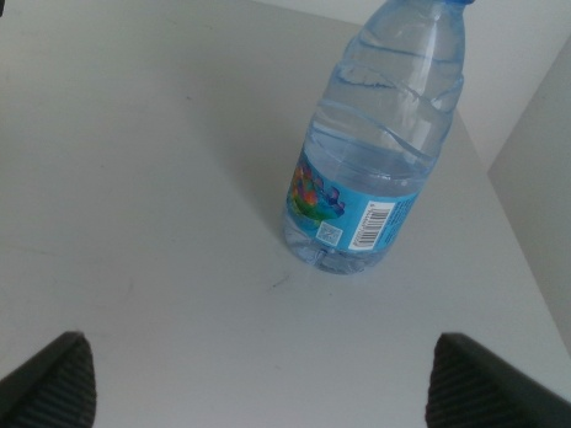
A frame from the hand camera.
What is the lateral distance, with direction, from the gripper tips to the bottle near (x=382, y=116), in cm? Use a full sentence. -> Laterally, the bottle near (x=382, y=116) lies away from the gripper tips by 5.8 cm right.
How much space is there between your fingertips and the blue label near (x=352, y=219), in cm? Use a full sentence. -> The gap between the jaw tips and the blue label near (x=352, y=219) is about 16.6 cm.
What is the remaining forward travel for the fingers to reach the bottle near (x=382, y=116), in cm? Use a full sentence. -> In the gripper's forward direction, the gap from the tips to the bottle near (x=382, y=116) measures 15.1 cm.
